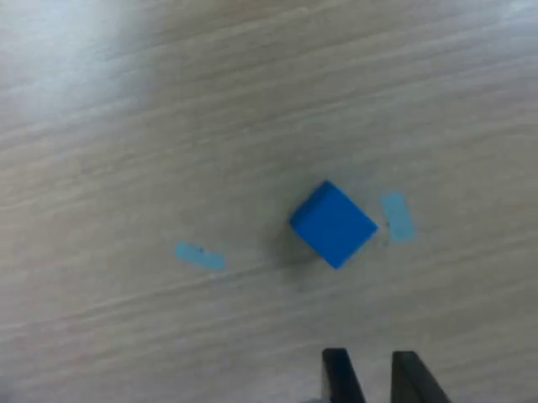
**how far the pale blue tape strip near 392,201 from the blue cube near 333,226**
roughly 3.9 centimetres

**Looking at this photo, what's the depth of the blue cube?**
roughly 21.0 centimetres

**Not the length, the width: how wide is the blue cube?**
roughly 3.0 centimetres

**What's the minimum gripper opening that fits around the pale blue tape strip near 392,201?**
roughly 1.0 centimetres

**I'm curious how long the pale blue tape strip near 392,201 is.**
roughly 2.4 centimetres

